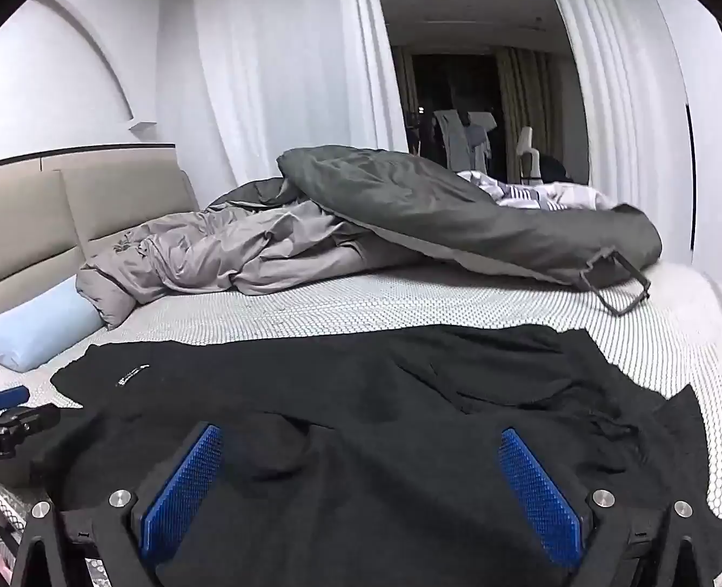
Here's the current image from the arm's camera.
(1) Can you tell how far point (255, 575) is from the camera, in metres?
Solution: 0.127 metres
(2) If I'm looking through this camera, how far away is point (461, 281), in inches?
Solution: 27.4 inches
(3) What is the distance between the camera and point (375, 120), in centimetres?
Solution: 172.2 centimetres
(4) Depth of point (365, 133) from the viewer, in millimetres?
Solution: 1750 millimetres
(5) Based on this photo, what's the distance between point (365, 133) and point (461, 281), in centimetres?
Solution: 139.2 centimetres
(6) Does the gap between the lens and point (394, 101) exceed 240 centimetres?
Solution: No
